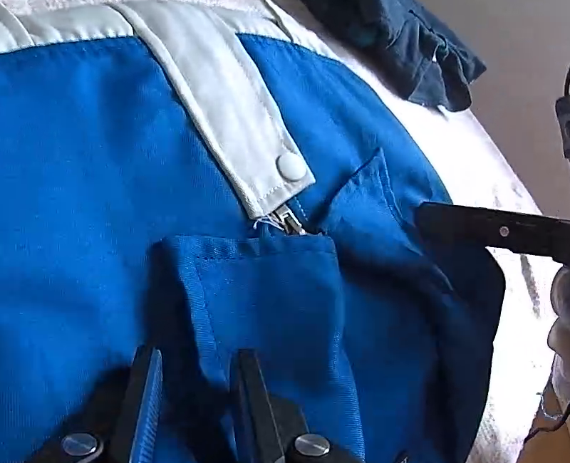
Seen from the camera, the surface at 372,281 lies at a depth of 20.4 cm.
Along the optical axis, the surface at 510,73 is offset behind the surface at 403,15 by 60.2 cm.
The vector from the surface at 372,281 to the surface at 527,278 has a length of 35.0 cm.
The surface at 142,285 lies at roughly 12.9 cm from the camera.
